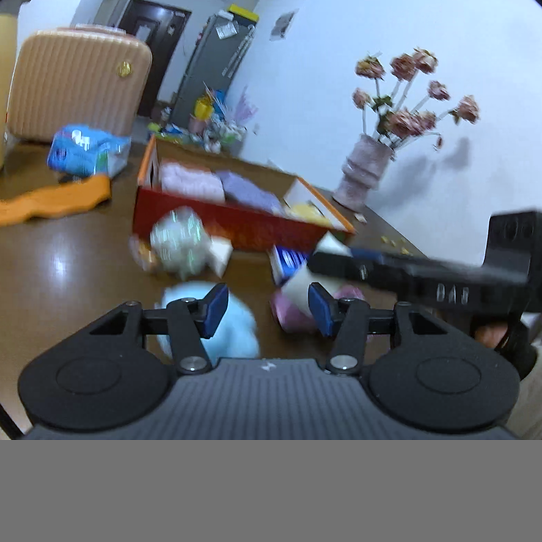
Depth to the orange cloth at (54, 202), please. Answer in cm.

24.8cm

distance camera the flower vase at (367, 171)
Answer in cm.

75.2cm

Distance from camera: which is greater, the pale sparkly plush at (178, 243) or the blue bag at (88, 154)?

the blue bag

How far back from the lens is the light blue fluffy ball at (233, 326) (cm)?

19.3cm

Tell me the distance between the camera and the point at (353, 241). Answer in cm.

57.4cm

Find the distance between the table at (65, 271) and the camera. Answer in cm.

18.7cm

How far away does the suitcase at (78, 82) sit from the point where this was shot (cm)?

32.8cm

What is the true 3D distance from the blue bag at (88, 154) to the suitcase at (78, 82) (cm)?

17.3cm

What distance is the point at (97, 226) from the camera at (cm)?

26.3cm

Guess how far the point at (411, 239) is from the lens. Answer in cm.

82.1cm

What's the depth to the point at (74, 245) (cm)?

22.0cm

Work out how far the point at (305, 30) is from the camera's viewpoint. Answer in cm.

159.4cm

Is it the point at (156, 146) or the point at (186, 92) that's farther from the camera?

the point at (186, 92)

